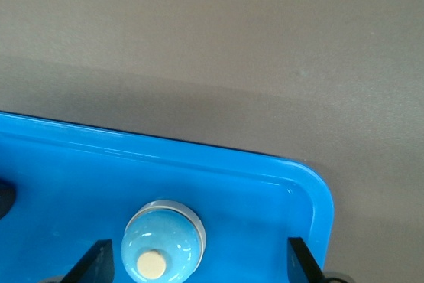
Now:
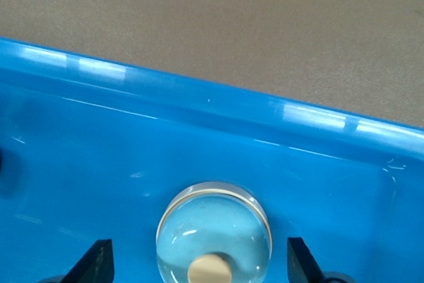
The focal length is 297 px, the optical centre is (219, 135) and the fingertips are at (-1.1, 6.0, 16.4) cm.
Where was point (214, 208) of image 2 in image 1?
[155, 219]
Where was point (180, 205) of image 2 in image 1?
[138, 217]
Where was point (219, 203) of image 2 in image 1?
[160, 216]
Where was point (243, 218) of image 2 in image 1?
[175, 225]
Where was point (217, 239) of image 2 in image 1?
[157, 240]
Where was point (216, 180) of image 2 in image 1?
[165, 199]
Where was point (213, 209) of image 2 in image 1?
[155, 220]
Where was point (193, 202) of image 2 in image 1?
[144, 215]
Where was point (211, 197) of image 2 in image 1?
[156, 212]
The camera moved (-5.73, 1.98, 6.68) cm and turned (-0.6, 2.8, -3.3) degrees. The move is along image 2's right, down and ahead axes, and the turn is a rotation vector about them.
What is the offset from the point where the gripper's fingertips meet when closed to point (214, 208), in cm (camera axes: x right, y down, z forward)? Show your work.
Match in image 1: (155, 219)
Lens distortion: small
Without the rotation = (155, 219) rotated by (0.6, -2.8, 3.3) degrees = (135, 212)
Parallax in x = 135 − 214 = -79 px
Pixels from centre = 135 − 219 = -84 px
Depth = (focal length × move right − pixels from centre × move ahead) / parallax = (297 × (-5.73) − (-84) × 6.68) / (-79) = (-1701.81 − (-561.12)) / (-79) = -1140.69 / (-79) = 14.4 cm
Right of the camera = (x − centre x) × depth / focal length = (214 − 219) × 14.4 / 297 = -0.2 cm
Down from the camera = (y − centre y) × depth / focal length = (208 − 135) × 14.4 / 297 = 3.5 cm
From the fingertips = (right, down, depth) − fingertips = (-0.2, 3.5, 14.4) − (-1.1, 6.0, 16.4) = (0.9, -2.5, -2.0) cm
Between the fingers? no
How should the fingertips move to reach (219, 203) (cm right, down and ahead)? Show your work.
Match in image 1: (160, 216)
Lens distortion: small
Without the rotation = (160, 216) rotated by (0.6, -2.8, 3.3) degrees = (140, 210)
Parallax in x = 140 − 219 = -79 px
Pixels from centre = 140 − 219 = -79 px
Depth = (focal length × move right − pixels from centre × move ahead) / parallax = (297 × (-5.73) − (-79) × 6.68) / (-79) = (-1701.81 − (-527.72)) / (-79) = -1174.09 / (-79) = 14.9 cm
Right of the camera = (x − centre x) × depth / focal length = (219 − 219) × 14.9 / 297 = 0.0 cm
Down from the camera = (y − centre y) × depth / focal length = (203 − 135) × 14.9 / 297 = 3.4 cm
From the fingertips = (right, down, depth) − fingertips = (0.0, 3.4, 14.9) − (-1.1, 6.0, 16.4) = (1.1, -2.6, -1.5) cm
Between the fingers? no
